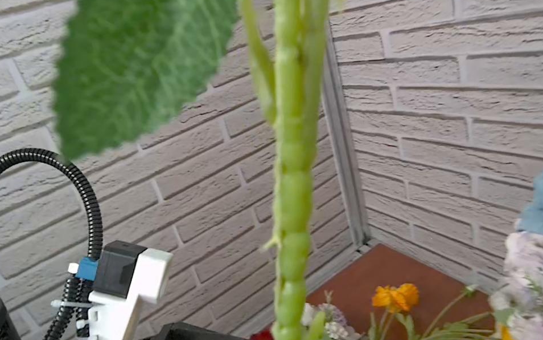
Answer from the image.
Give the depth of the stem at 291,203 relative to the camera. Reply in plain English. I'd estimate 7.2cm.
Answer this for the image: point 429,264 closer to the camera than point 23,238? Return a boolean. False
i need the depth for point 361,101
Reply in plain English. About 79.7cm from the camera.
